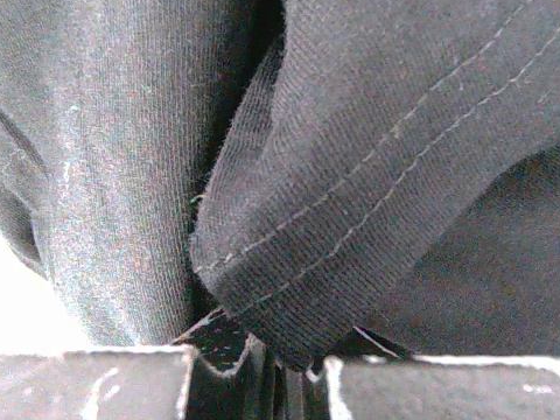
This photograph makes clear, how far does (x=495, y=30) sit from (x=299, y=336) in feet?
0.207

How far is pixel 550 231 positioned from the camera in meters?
0.109

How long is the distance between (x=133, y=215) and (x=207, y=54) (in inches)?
1.46

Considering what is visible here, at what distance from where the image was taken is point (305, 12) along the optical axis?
0.072 metres

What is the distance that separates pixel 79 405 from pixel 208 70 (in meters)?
0.063

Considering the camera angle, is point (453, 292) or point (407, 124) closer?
point (407, 124)

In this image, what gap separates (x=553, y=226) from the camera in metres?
0.109

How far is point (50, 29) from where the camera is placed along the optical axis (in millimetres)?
107

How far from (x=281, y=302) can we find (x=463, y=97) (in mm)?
48

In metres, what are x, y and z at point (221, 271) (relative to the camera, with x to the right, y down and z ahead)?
(-0.010, 0.010, 0.075)

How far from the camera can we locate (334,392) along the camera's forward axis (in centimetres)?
3.3

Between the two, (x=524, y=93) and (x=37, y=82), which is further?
(x=37, y=82)

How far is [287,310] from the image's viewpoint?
75 mm

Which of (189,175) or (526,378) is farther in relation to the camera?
(189,175)

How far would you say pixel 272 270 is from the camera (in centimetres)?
7.4

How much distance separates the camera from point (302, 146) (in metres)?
0.073

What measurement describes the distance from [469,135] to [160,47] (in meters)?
0.057

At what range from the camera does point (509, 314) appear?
118 mm

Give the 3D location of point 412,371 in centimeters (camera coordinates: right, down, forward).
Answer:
(1.0, 1.2, 3.3)

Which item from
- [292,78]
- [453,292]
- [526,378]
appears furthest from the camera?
[453,292]

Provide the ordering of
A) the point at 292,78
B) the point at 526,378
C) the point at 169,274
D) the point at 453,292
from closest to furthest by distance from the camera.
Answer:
the point at 526,378, the point at 292,78, the point at 169,274, the point at 453,292

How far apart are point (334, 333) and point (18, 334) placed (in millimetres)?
228

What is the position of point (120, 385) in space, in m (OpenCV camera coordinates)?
(-0.011, 0.012, 0.033)
